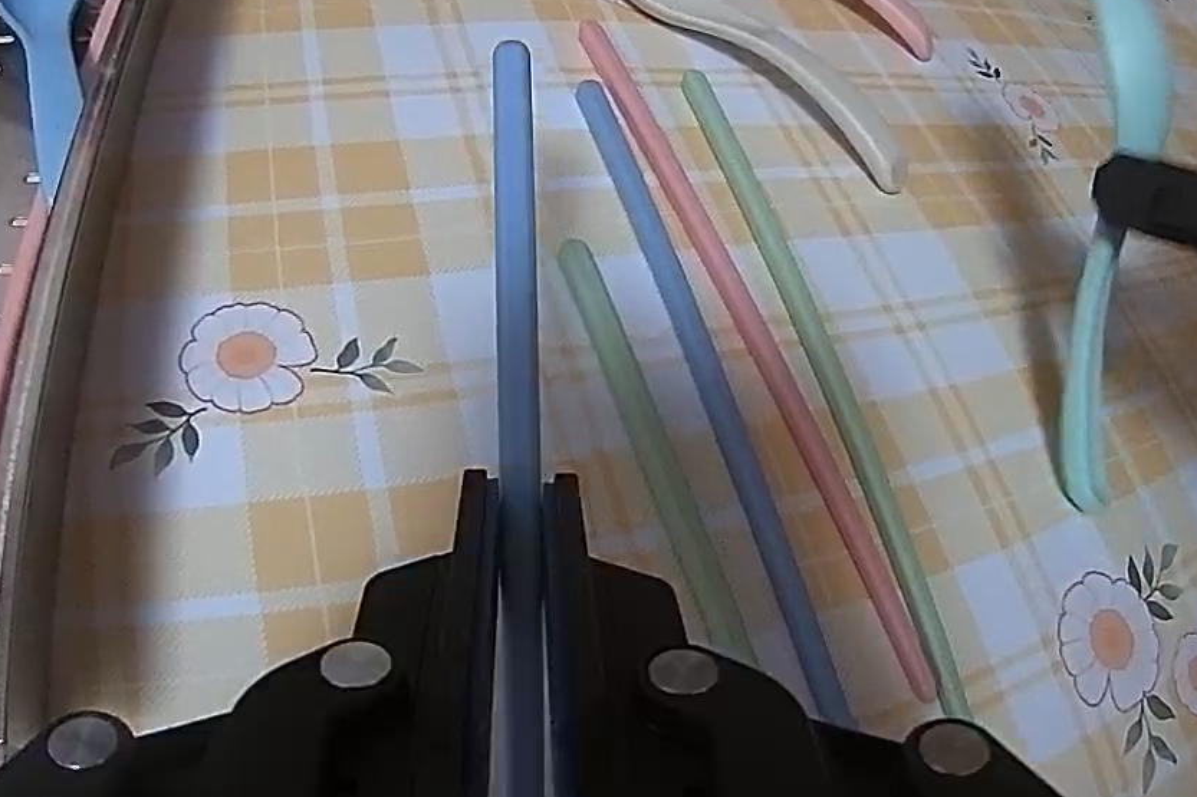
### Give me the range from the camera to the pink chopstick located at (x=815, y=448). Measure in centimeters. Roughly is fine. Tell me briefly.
It's about 20 cm away.

